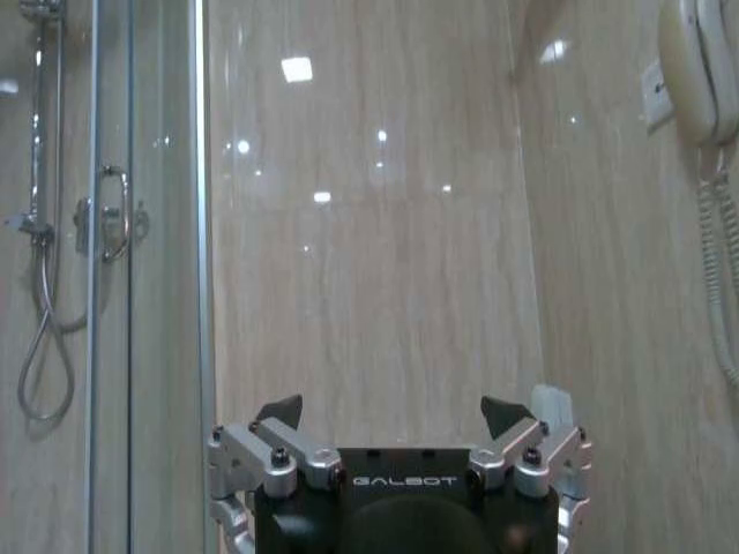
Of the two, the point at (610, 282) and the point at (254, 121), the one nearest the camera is the point at (610, 282).
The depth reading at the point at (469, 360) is 1.2 meters.
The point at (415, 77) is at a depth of 1.3 meters.
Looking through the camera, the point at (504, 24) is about 1.3 meters away.
